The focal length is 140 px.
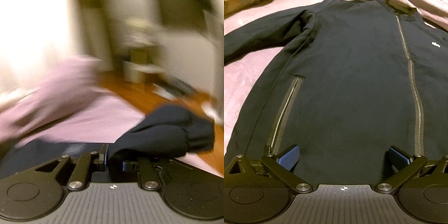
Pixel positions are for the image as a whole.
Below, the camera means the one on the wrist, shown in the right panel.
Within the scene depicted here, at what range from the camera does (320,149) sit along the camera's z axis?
0.140m

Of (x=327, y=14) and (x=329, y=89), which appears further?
(x=327, y=14)

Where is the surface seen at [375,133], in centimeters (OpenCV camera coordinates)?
(4.5, 2.5, 15.3)

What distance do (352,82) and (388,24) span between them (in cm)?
25.6

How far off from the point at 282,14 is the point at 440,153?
418 mm

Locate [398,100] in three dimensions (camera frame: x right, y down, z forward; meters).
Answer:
(0.088, -0.017, 0.179)

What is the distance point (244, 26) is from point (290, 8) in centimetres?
14.0

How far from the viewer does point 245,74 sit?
0.206 m

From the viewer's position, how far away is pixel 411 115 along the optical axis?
0.168m

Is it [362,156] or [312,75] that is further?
[312,75]

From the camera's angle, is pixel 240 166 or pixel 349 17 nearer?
pixel 240 166

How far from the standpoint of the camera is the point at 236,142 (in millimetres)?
133

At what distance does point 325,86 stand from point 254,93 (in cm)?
9.7

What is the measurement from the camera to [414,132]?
0.156m

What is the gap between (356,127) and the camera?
155 mm

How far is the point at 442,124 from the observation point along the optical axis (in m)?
0.160

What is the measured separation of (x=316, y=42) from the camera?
228mm
